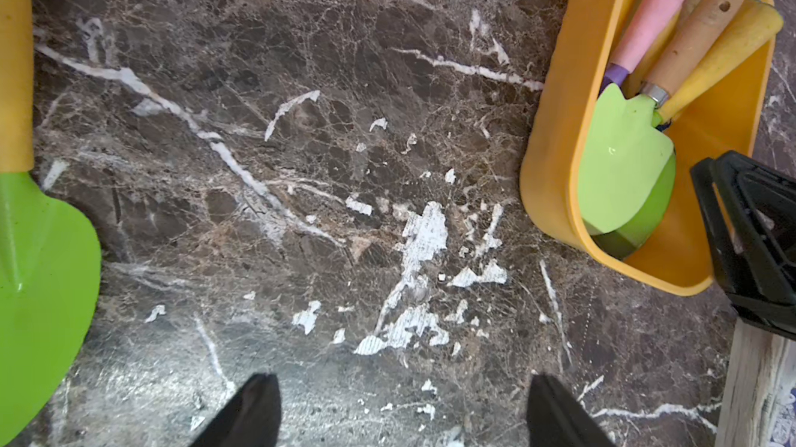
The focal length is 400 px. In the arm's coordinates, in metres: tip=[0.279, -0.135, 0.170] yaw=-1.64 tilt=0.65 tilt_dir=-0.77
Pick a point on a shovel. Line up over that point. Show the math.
Shovel: at (2, 260)
Where the gripper would land: (285, 262)
Offset right in the image: about -0.127 m
Offset up in the image: about 0.012 m
Image right, in the arm's axes = (cos(yaw), sin(yaw)) = (cos(-1.64), sin(-1.64)) = (-0.069, -0.998)
Image up, in the arm's axes = (-sin(yaw), cos(yaw)) = (0.998, -0.069)
Move = offset right * image right + offset up * image up = -0.127 * (-0.069, -0.998) + 0.012 * (0.998, -0.069) = (0.021, 0.126) m
Target = tip + move = (0.279, -0.135) + (0.021, 0.126) = (0.300, -0.009) m
Length of the move = sqrt(0.021^2 + 0.126^2) = 0.128 m
Lined up before the move (within 0.02 m)? 0.128 >= 0.02, so no
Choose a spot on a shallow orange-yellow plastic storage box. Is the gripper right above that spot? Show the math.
Shallow orange-yellow plastic storage box: at (717, 123)
Where the gripper would land: (285, 262)
Offset right in the image: about 0.324 m
Offset up in the image: about 0.086 m
Image right, in the arm's axes = (cos(yaw), sin(yaw)) = (cos(-1.64), sin(-1.64)) = (-0.069, -0.998)
Image up, in the arm's axes = (-sin(yaw), cos(yaw)) = (0.998, -0.069)
Move = offset right * image right + offset up * image up = 0.324 * (-0.069, -0.998) + 0.086 * (0.998, -0.069) = (0.063, -0.329) m
Target = tip + move = (0.279, -0.135) + (0.063, -0.329) = (0.342, -0.464) m
Length of the move = sqrt(0.063^2 + (-0.329)^2) = 0.335 m
Lined up (within 0.02 m)? 0.335 >= 0.02, so no
